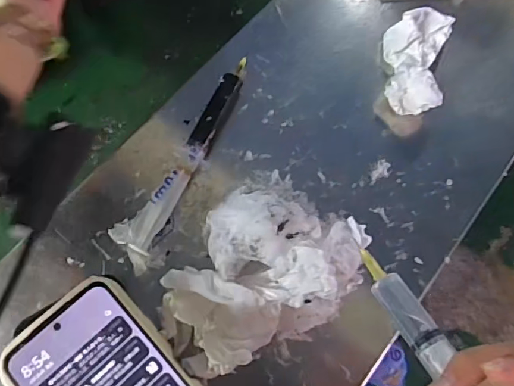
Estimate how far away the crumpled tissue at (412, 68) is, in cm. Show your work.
Edge pixels: (421, 6), (406, 115)
Physical size ≈ 8.9 cm
Size in the image = √((421 - 406)² + (115 - 6)²) = 110 px
Focal length ≈ 470 px
Distance from the camera = focal length × physical size / size in the image = 470 × 8.9 / 110 = 38.0 cm
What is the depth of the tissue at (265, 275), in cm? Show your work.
Edge pixels: (316, 210), (185, 369)
Physical size ≈ 13.2 cm
Size in the image = √((316 - 185)² + (369 - 210)²) = 206 px
Distance from the camera = focal length × physical size / size in the image = 470 × 13.2 / 206 = 30.1 cm
